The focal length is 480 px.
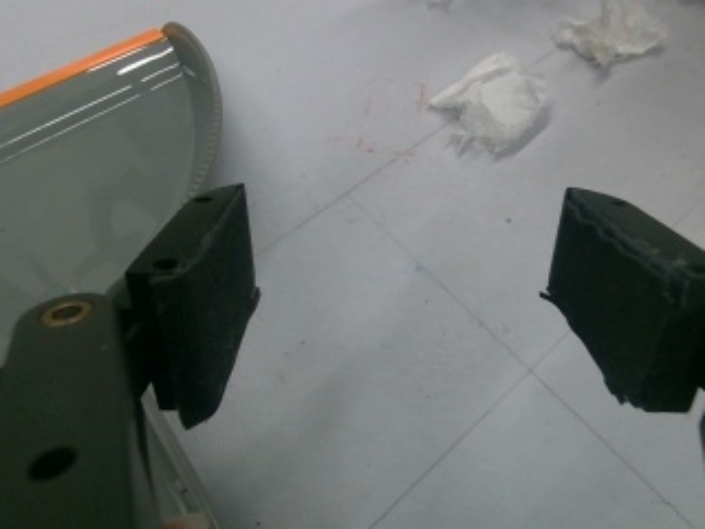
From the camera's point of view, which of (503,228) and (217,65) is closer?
(503,228)

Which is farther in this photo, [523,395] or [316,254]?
[316,254]

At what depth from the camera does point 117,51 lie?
0.221 metres

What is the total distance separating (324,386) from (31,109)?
177 millimetres

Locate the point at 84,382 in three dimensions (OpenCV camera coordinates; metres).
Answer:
(-0.035, 0.015, 0.063)

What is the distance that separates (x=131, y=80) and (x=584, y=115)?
198mm

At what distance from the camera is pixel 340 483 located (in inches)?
5.26

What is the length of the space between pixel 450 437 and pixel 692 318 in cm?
8.2

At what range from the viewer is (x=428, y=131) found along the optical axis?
0.644 feet

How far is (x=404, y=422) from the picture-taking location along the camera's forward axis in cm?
14.1

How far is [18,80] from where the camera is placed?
0.222 m

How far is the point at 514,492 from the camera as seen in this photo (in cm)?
13.0

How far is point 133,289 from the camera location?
3.10 inches

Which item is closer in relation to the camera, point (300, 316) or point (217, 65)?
point (300, 316)

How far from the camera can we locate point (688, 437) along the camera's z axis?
0.439 ft

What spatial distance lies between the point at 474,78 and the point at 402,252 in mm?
95

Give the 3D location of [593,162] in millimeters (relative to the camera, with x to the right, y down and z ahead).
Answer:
(96, -41, 184)
